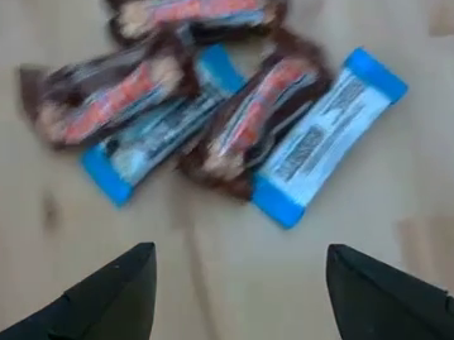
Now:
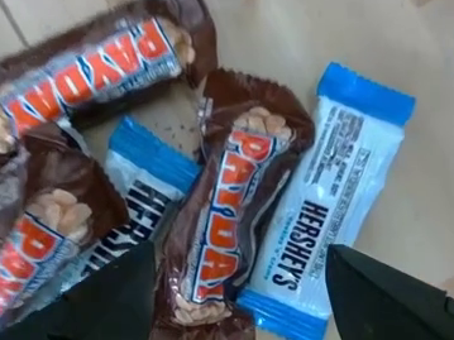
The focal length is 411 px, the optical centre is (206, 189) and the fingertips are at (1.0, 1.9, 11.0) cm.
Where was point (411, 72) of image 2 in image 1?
[412, 71]
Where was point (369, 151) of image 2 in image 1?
[365, 104]
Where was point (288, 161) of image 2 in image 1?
[310, 95]
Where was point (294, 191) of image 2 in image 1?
[308, 118]
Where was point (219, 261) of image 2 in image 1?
[246, 131]
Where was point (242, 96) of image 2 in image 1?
[293, 46]
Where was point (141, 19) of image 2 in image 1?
out of view
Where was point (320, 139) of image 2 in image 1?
[335, 90]
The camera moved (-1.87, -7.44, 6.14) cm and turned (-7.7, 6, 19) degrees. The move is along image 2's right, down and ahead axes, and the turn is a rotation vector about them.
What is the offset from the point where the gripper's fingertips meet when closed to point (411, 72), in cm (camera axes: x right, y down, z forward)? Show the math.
In image 1: (412, 71)
Lens distortion: small
With the camera's turn undone = (412, 71) rotated by (7.7, -6, -19) degrees = (313, -40)
Disparity in y = -40 - 72 = -112 px
Pixels from centre = -40 - 189 = -229 px
Depth = (focal length × move down - pixels from centre × move ahead) / disparity = (411 × (-7.44) - (-229) × 6.14) / (-112) = (-3057.84 - (-1406.06)) / (-112) = -1651.78 / (-112) = 14.7 cm
Right of the camera = (x - centre x) × depth / focal length = (411 - 206) × 14.7 / 411 = 7.3 cm
Down from the camera = (y - centre y) × depth / focal length = (72 - 189) × 14.7 / 411 = -4.2 cm
From the fingertips = (right, down, depth) - fingertips = (7.3, -4.2, 14.7) - (1.0, 1.9, 11.0) = (6.3, -6.1, 3.7) cm
Between the fingers? no
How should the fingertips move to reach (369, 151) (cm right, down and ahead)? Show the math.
In image 1: (365, 104)
Lens distortion: small
With the camera's turn undone = (365, 104) rotated by (7.7, -6, -19) degrees = (278, 7)
Disparity in y = 7 - 151 = -144 px
Pixels from centre = 7 - 189 = -182 px
Depth = (focal length × move down - pixels from centre × move ahead) / disparity = (411 × (-7.44) - (-182) × 6.14) / (-144) = (-3057.84 - (-1117.48)) / (-144) = -1940.36 / (-144) = 13.5 cm
Right of the camera = (x - centre x) × depth / focal length = (369 - 206) × 13.5 / 411 = 5.4 cm
Down from the camera = (y - centre y) × depth / focal length = (151 - 189) × 13.5 / 411 = -1.2 cm
From the fingertips = (right, down, depth) - fingertips = (5.4, -1.2, 13.5) - (1.0, 1.9, 11.0) = (4.4, -3.1, 2.5) cm
Between the fingers? no
